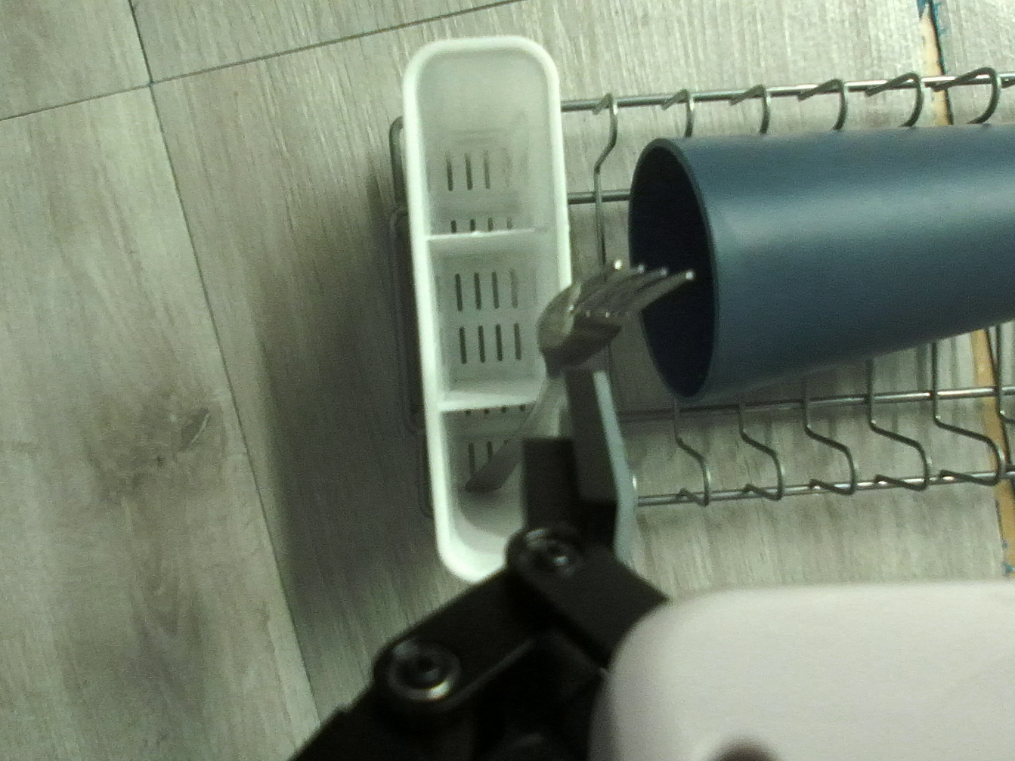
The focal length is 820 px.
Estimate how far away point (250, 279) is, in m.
0.340
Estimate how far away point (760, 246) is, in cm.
24.0
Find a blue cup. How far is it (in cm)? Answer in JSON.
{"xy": [871, 242], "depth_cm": 24.7}
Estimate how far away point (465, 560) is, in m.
0.258
